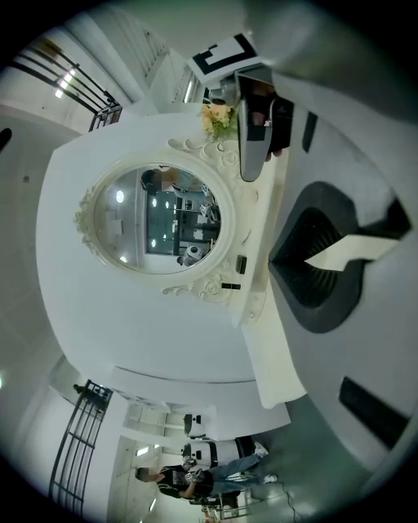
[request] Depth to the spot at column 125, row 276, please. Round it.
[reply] 49 cm
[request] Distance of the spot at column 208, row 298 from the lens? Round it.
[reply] 54 cm
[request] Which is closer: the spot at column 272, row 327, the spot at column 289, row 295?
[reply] the spot at column 289, row 295
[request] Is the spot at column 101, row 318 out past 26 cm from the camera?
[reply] yes
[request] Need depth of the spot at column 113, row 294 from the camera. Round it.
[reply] 57 cm
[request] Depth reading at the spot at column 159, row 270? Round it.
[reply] 53 cm
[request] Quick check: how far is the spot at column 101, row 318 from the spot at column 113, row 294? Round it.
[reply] 32 cm
